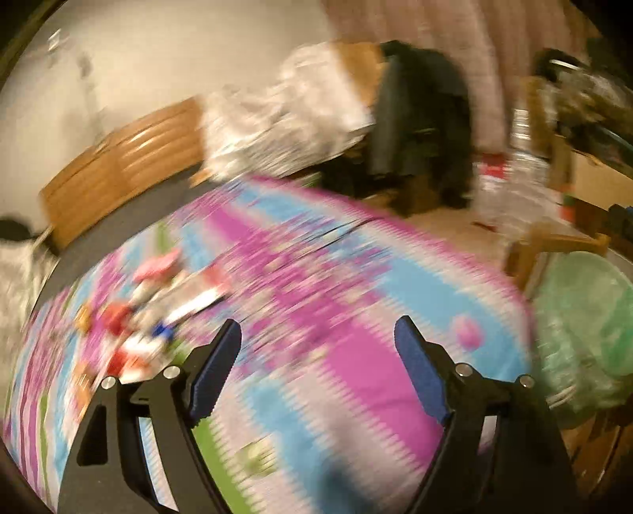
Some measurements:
viewer distance to point 193,106: 1348 millimeters.
farther-by point 385,275 vs the patterned tablecloth at 356,355: 81 millimeters.
camera depth of point 408,398: 190 millimeters.
which farther point 252,327 vs point 268,450: Point 252,327.
depth reading for point 325,317: 291 millimeters.
estimated 3D distance, the patterned tablecloth at 356,355 to point 325,317: 66 millimeters.
point 155,355 camera distance: 239 millimeters.
